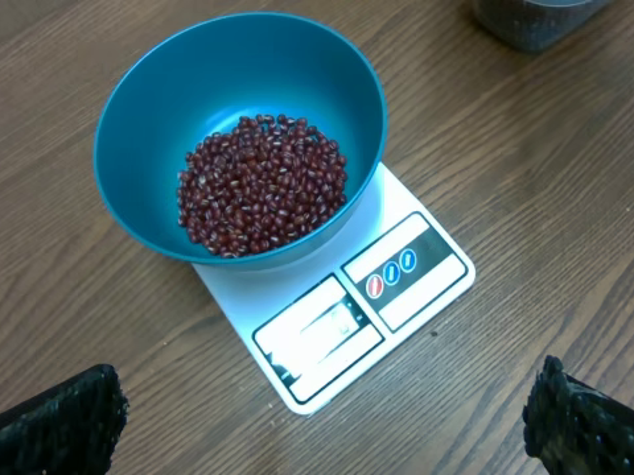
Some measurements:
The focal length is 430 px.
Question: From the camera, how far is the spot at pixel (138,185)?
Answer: 271 mm.

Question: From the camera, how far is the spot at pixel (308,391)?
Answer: 266 mm.

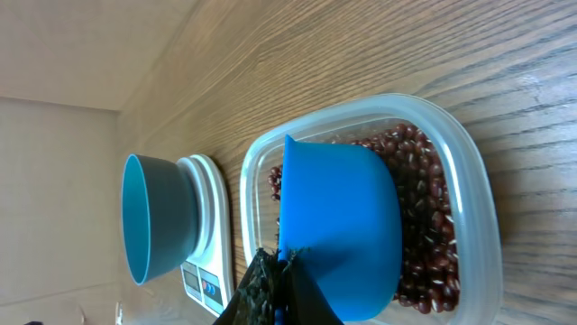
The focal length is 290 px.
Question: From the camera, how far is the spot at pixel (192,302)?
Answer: 493 mm.

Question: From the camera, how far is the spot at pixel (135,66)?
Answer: 698 mm.

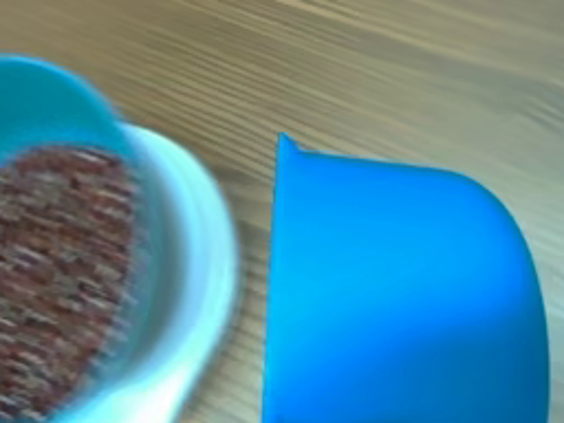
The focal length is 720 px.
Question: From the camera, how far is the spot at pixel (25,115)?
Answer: 341 mm.

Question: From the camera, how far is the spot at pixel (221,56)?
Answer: 394 mm.

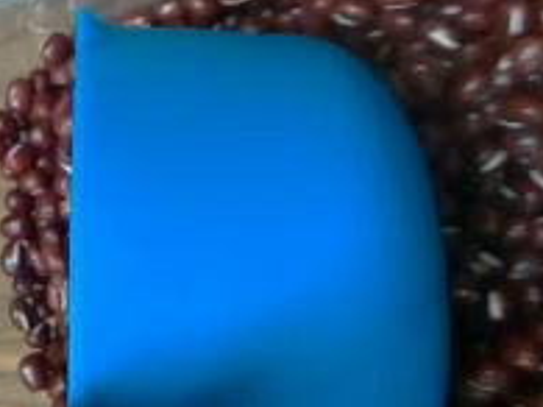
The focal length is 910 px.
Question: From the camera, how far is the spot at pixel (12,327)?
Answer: 241 mm.

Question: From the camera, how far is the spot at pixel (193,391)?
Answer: 104 mm.

